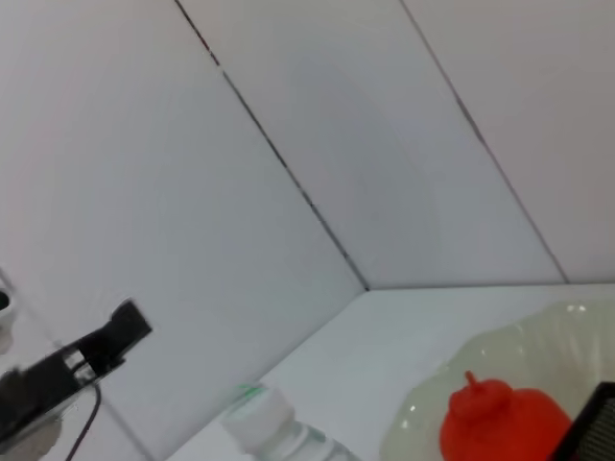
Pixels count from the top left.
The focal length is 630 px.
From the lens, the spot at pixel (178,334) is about 89 cm away.
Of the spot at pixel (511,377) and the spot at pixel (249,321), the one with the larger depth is the spot at pixel (249,321).
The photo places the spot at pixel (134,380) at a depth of 87 cm.
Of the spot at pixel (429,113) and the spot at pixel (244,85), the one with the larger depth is the spot at pixel (244,85).
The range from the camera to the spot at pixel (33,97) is 84 cm.
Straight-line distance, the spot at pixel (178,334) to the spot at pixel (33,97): 37 cm.
